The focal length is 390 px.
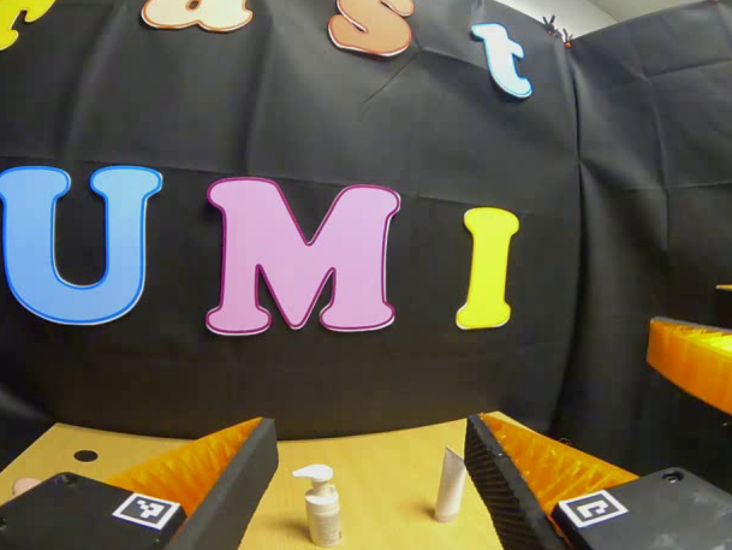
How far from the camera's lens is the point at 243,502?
98 mm

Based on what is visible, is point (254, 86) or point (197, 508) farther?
point (254, 86)

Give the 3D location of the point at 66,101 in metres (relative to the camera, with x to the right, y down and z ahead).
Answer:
(-0.554, -0.339, 0.477)

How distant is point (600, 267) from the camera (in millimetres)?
922

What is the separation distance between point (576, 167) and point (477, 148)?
38.1cm

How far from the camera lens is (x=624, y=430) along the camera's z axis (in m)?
0.79

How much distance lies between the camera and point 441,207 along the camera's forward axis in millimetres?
795

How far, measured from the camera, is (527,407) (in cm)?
94.1

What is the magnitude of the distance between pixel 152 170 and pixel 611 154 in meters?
1.12

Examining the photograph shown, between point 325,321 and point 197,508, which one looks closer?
point 197,508

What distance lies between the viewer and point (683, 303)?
695mm

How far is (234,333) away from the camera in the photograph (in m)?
0.66

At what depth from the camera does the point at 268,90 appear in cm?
63.9

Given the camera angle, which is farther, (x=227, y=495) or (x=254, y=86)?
(x=254, y=86)

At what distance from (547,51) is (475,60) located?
14.52 inches

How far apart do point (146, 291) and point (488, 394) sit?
794 millimetres

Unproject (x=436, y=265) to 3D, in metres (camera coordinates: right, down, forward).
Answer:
(0.146, -0.022, 0.797)

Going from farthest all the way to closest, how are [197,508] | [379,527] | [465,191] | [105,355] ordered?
1. [465,191]
2. [105,355]
3. [379,527]
4. [197,508]

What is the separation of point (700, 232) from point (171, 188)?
1.13 meters

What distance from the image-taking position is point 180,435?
66.5cm

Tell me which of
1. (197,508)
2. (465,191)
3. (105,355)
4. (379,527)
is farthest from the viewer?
(465,191)

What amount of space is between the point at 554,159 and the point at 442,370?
0.70m

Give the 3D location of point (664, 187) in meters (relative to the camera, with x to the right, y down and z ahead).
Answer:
(0.755, -0.235, 0.747)
